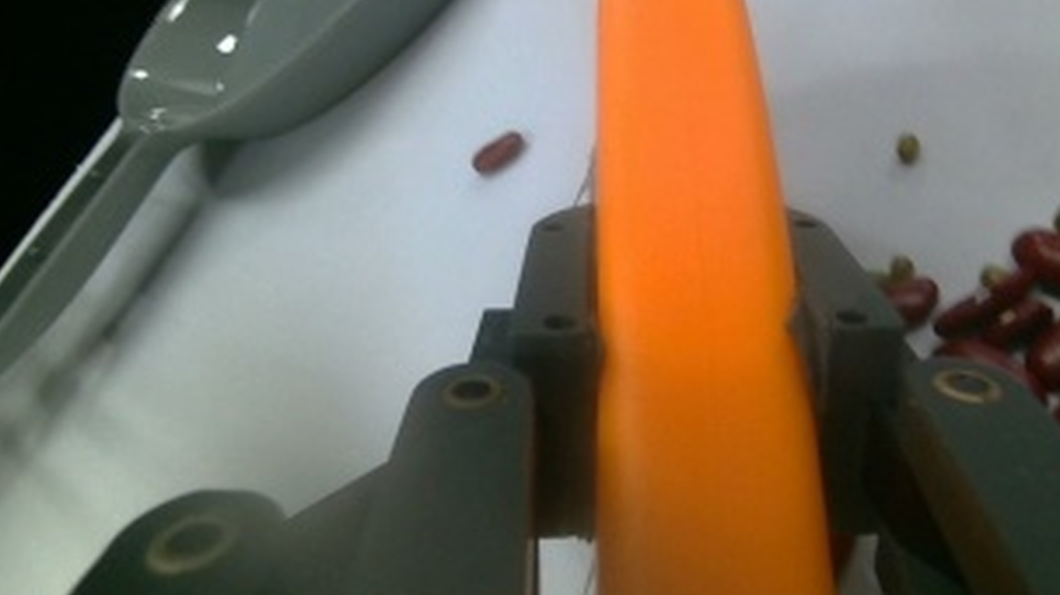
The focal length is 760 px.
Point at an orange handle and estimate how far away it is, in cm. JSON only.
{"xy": [711, 516], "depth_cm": 7.1}
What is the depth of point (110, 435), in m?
0.249
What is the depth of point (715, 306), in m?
0.082
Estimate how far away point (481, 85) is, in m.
0.233
